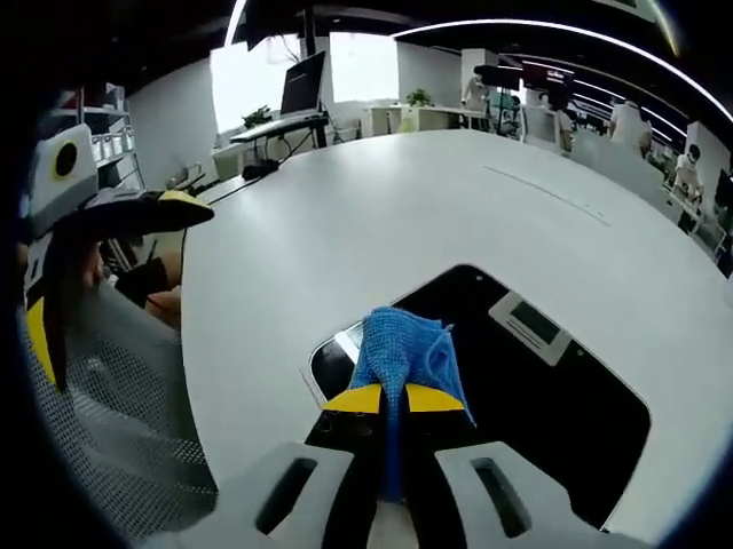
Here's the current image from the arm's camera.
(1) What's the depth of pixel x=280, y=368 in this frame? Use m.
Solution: 0.144 metres.
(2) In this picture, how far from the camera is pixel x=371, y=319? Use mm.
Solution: 123 millimetres.
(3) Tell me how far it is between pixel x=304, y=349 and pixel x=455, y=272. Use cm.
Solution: 13.5 centimetres.
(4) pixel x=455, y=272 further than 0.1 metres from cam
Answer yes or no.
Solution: Yes.
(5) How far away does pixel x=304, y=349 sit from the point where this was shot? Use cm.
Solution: 15.5 centimetres.
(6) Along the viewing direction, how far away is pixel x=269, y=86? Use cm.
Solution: 287.7 centimetres.
